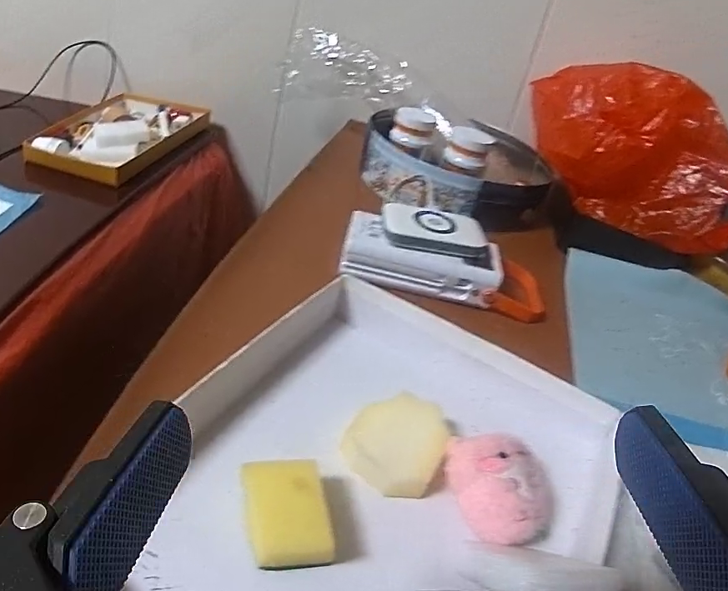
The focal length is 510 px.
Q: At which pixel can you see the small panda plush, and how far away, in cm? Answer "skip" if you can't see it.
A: skip
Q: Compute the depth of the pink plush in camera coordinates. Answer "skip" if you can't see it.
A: 27.2 centimeters
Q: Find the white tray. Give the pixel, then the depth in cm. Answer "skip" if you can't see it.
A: (493, 360), 38.2 centimeters
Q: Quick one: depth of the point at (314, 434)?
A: 33.2 centimeters
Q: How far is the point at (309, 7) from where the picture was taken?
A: 74.5 centimeters
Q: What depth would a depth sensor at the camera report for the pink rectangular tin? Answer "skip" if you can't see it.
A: skip
